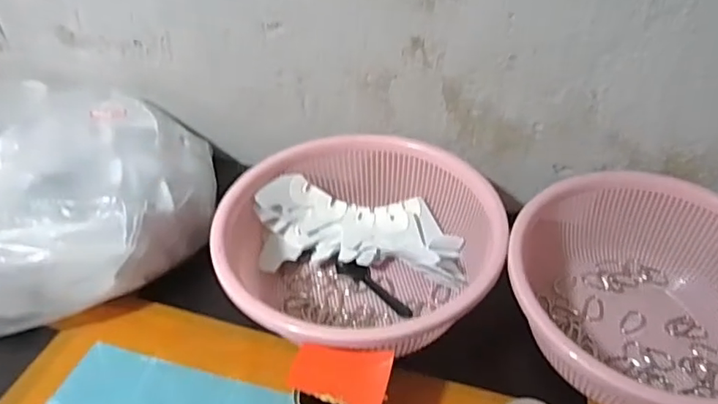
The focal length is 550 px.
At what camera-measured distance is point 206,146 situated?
0.744 meters

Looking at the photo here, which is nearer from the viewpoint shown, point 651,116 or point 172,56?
point 651,116

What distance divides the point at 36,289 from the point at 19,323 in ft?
0.125

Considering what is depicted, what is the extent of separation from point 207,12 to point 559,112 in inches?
16.27

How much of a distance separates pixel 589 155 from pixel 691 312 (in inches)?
8.05

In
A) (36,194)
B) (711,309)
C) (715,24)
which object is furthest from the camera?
(36,194)

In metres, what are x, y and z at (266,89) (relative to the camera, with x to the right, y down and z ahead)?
(-0.110, -0.137, 0.699)

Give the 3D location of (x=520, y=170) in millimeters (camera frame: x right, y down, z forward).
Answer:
(198, -39, 653)

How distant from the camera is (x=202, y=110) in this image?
29.60 inches

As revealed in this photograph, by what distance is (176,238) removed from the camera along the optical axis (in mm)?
601

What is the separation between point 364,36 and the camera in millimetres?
608

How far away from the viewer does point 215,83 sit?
719mm

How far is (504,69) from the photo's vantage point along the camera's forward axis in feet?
1.902

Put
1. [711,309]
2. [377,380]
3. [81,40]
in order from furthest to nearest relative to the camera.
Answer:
[81,40] → [711,309] → [377,380]

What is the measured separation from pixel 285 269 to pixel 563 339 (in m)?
0.316

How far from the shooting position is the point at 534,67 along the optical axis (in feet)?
1.863

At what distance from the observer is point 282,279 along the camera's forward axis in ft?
2.022

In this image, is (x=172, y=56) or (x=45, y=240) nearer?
(x=45, y=240)

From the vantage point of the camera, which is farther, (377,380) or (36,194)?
(36,194)

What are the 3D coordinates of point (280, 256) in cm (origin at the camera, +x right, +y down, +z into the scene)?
(-8.3, 6.0, 61.0)

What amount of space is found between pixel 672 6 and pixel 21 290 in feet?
2.211

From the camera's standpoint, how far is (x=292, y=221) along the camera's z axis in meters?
0.624

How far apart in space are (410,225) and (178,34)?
360mm
